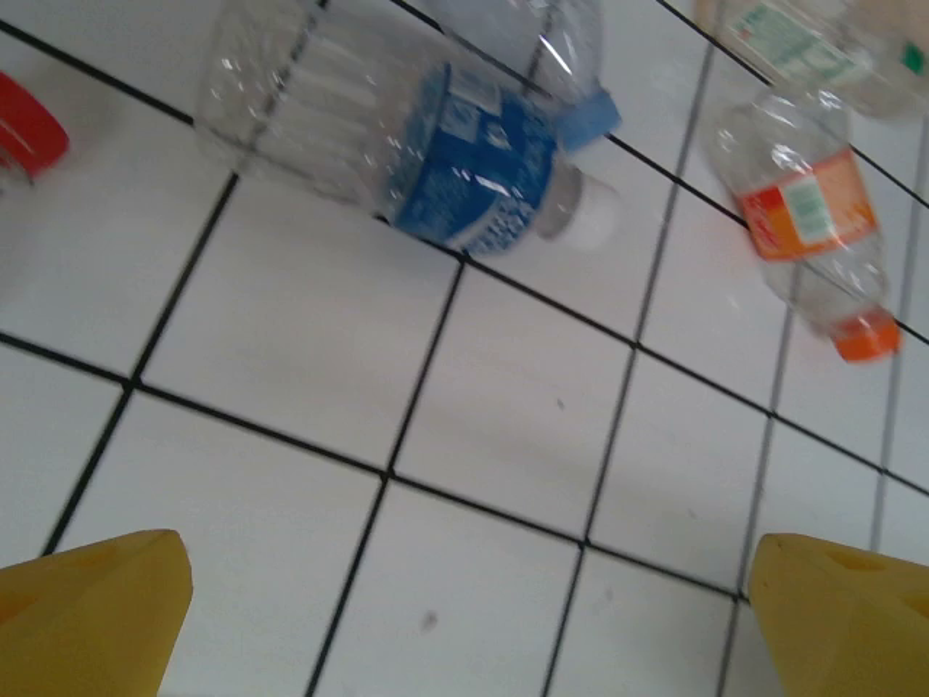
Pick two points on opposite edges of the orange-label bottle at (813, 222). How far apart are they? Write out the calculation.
Real size ≈ 4.1 cm
Edge pixels: (793, 176), (826, 250)
Apparent size = sqrt((826 - 793)^2 + (250 - 176)^2) = 81 px
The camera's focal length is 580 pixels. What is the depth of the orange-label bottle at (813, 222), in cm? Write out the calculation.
Distance from the camera = focal length * real size / apparent size = 580 * 4.1 / 81 = 29.4 cm
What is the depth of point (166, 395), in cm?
20.4
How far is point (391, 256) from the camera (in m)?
0.24
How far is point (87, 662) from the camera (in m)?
0.07
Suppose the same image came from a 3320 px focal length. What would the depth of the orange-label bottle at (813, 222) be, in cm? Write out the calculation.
Distance from the camera = focal length * real size / apparent size = 3320 * 4.1 / 81 = 168.0 cm
